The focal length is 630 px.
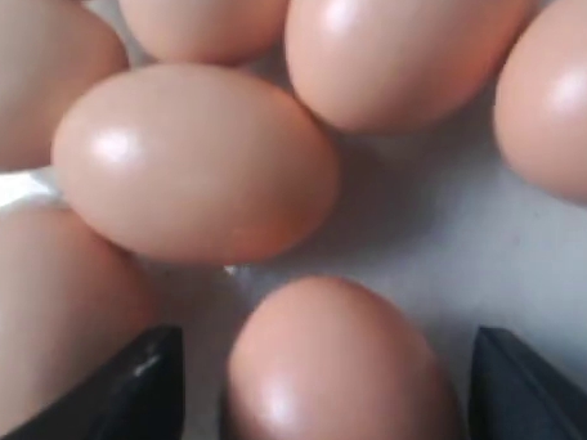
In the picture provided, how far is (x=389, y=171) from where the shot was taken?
0.492ft

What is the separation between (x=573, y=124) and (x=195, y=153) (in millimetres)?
66

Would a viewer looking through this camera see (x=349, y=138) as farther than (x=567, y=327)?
Yes

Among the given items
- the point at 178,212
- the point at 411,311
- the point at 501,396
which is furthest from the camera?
the point at 411,311

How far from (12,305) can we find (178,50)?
0.059 metres

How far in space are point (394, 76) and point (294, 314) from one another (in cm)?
4.6

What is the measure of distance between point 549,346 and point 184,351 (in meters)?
0.088

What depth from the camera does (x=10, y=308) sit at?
122mm

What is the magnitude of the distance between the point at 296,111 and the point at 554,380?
0.066 meters

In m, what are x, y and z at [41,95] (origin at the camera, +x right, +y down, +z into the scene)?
(-0.054, -0.027, 0.141)

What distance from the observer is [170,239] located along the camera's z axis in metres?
0.122

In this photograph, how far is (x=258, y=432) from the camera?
0.329 feet

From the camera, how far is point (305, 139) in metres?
0.122

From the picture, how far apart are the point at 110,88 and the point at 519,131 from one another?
0.078 m

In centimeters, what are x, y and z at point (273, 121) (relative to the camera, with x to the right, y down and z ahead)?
(-0.4, -1.9, 11.9)

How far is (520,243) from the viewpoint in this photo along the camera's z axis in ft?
0.450

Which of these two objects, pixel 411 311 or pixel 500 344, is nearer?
pixel 500 344

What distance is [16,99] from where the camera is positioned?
5.52 inches

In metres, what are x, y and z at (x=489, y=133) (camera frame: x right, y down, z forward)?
(0.045, -0.020, 0.142)

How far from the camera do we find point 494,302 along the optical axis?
5.43 inches

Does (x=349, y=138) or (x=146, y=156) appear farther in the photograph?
(x=349, y=138)

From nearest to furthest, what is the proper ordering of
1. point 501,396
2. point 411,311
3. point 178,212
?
point 501,396
point 178,212
point 411,311

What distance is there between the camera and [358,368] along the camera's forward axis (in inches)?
3.90
